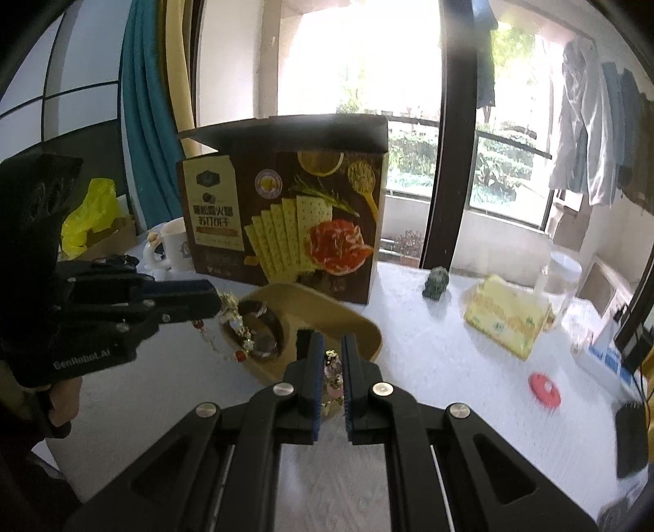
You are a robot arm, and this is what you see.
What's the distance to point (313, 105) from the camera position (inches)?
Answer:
68.2 in or so.
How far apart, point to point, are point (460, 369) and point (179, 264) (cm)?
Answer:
I'd say 50.2 cm.
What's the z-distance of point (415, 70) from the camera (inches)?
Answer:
Around 53.9 in.
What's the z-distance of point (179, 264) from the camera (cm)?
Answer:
Depth: 42.8 cm.
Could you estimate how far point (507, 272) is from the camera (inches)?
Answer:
Around 66.1 in.
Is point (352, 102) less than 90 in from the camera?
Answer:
Yes
